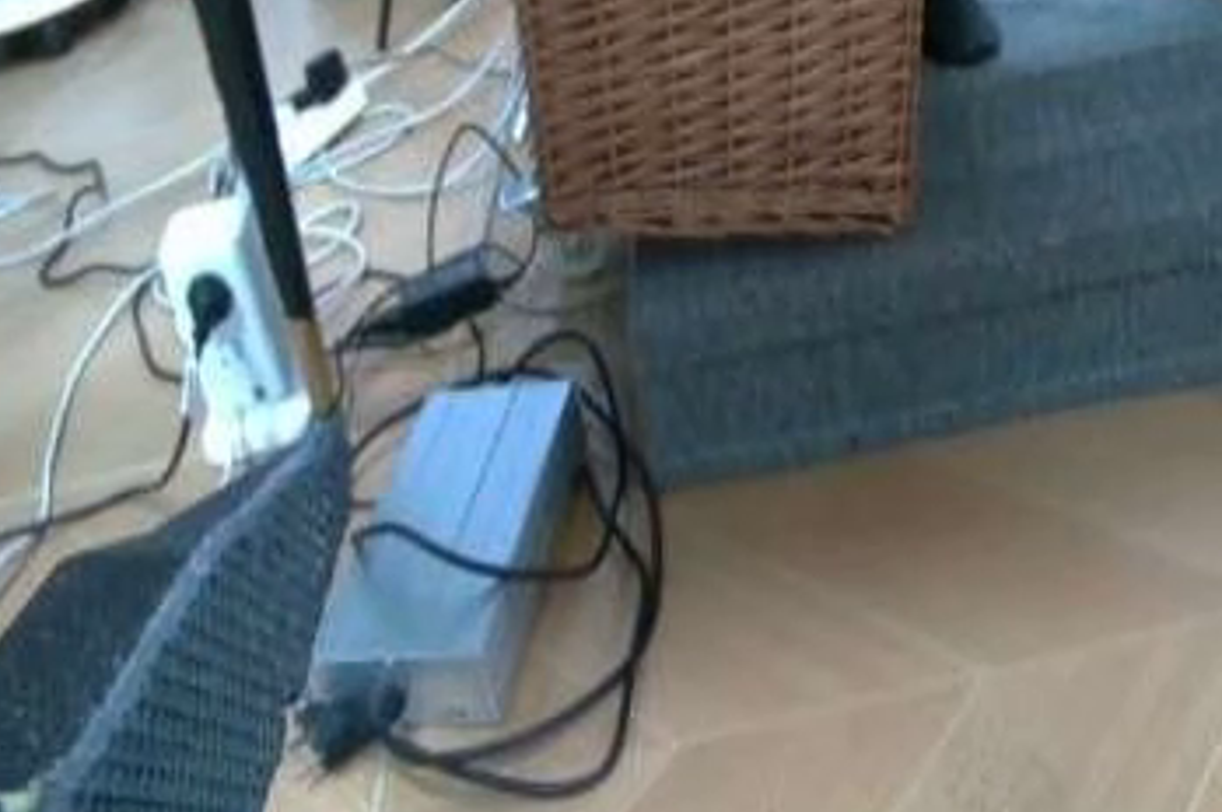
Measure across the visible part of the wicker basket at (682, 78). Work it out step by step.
Physical span ≈ 28.7 cm
Edges: (530, 78), (915, 78)
Apparent span = 915 − 530 = 385 px
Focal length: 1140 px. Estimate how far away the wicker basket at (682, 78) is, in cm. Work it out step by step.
Distance = focal length × physical span / apparent span = 1140 × 28.7 / 385 = 85.0 cm
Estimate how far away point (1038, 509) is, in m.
0.835
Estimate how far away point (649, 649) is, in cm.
80.0
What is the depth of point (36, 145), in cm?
178.8
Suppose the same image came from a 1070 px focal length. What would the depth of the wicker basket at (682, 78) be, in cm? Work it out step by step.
Distance = focal length × physical span / apparent span = 1070 × 28.7 / 385 = 79.8 cm
